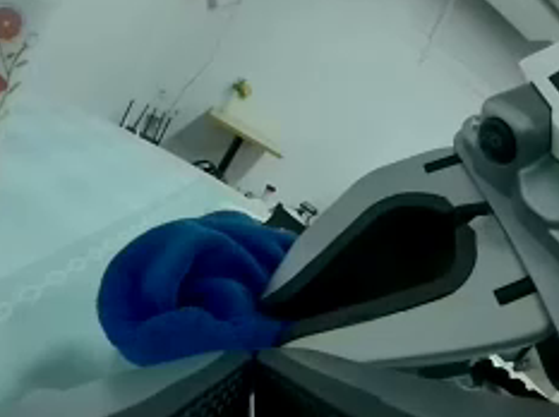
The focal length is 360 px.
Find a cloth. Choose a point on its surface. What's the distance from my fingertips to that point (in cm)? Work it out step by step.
Where the fingertips would meet: at (269, 340), depth ~ 11.0 cm
Cloth: at (181, 291), depth ~ 13.3 cm
Ahead = object depth - fingertip depth = 13.3 - 11.0 = 2.3 cm
Right of the fingertips ~ -3.2 cm
Down from the fingertips ~ -0.8 cm
Straight-line distance = sqrt(ahead**2 + right**2 + down**2) = sqrt(2.3**2 + (-3.2)**2 + (-0.8)**2) = 4.0 cm
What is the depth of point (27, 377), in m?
0.153
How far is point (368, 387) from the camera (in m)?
0.077
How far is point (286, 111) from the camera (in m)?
2.949
